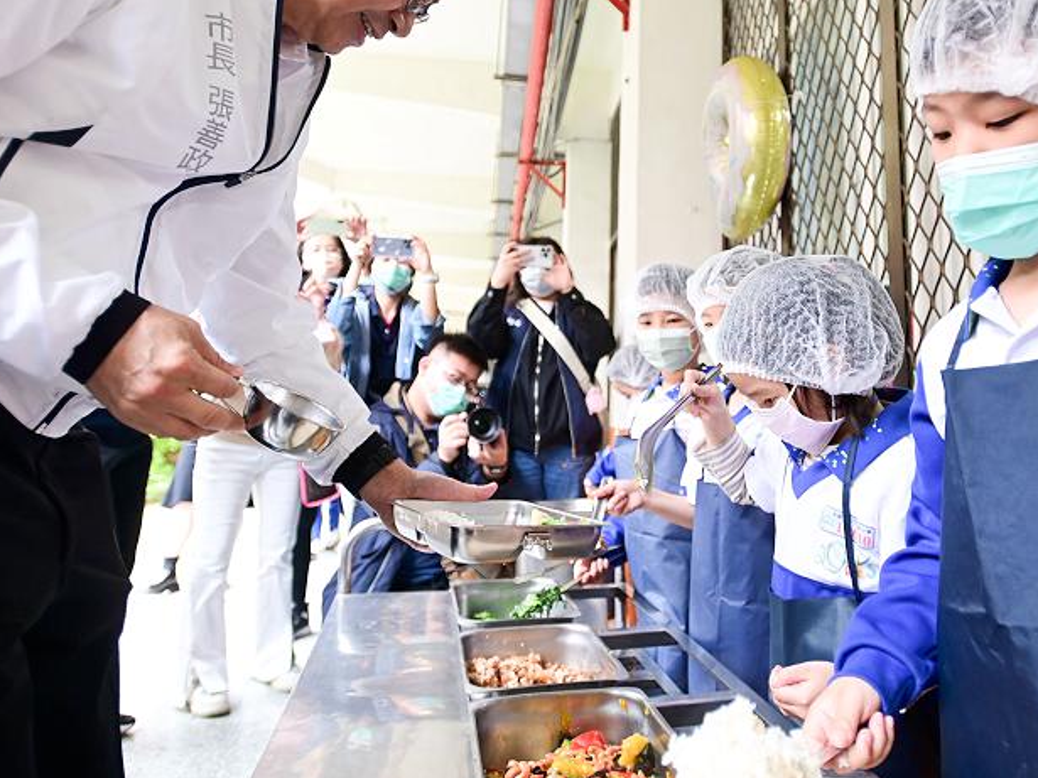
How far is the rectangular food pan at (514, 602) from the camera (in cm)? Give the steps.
Endpoints: (456, 609), (572, 600)
Real size ≈ 29.6 cm
Size in the image = √((572 − 456)² + (609 − 600)²) = 116 px
Focal length ≈ 910 px
Depth = focal length × real size / size in the image = 910 × 29.6 / 116 = 232.2 cm
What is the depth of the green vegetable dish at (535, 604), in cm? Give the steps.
Endpoints: (511, 616), (566, 588)
Real size ≈ 14.7 cm
Size in the image = √((566 − 511)² + (616 − 588)²) = 62 px
Depth = focal length × real size / size in the image = 910 × 14.7 / 62 = 215.8 cm
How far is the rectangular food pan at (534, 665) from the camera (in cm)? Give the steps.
Endpoints: (464, 673), (616, 656)
Real size ≈ 32.8 cm
Size in the image = √((616 − 464)² + (673 − 656)²) = 153 px
Depth = focal length × real size / size in the image = 910 × 32.8 / 153 = 195.1 cm
